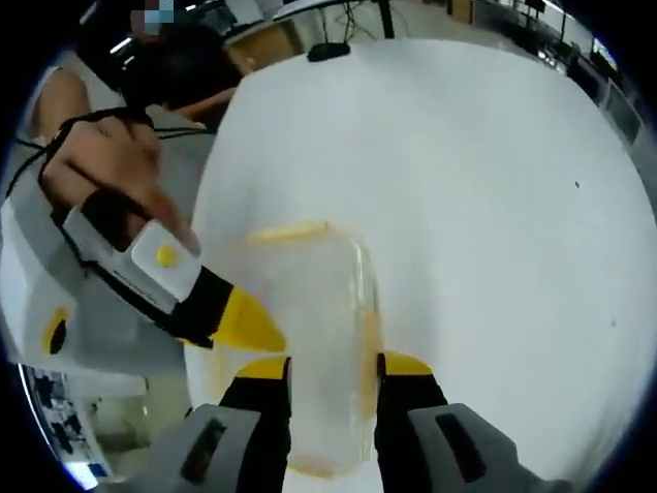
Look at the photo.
For this image, determine the depth of point 212,322.
=> 0.07 m
Please determine how far apart point 428,224 and point 214,182 are.
=> 0.31 m
depth from camera for point 410,89
=> 0.27 m
Depth of point 428,224 from the viewer?
=> 0.20 m
Give me the range from the camera to point 438,303.
=> 0.18 m
Point 337,281 closer than 0.16 m to the lens? Yes or no?
=> no
What distance separates point 214,182 from the camera?
=> 0.30 m
How distant is point 410,89 from point 212,322?
=> 0.39 m
